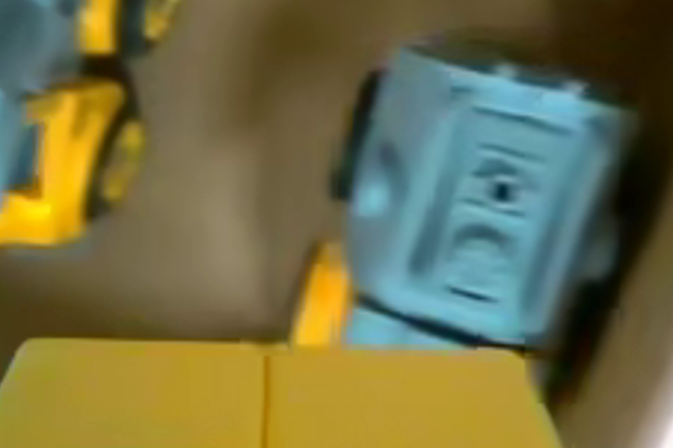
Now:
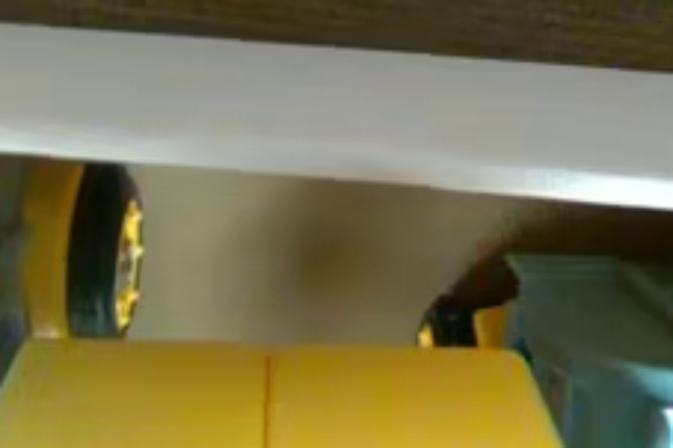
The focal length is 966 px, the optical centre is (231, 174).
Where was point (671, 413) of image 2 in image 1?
[464, 97]
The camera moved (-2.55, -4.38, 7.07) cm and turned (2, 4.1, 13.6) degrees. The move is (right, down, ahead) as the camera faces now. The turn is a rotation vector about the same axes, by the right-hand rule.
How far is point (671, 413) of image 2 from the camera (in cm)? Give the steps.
Same point in image 1: (464, 97)
Lens distortion: small
Corrected for the turn = (464, 97) rotated by (-2, -4.1, -13.6) degrees = (372, 88)
Disparity in y = 88 - 413 = -325 px
Pixels from centre = 88 - 174 = -86 px
Depth = (focal length * move down - pixels from centre * move ahead) / disparity = (966 * (-4.38) - (-86) * 7.07) / (-325) = (-4231.08 - (-608.02)) / (-325) = -3623.06 / (-325) = 11.1 cm
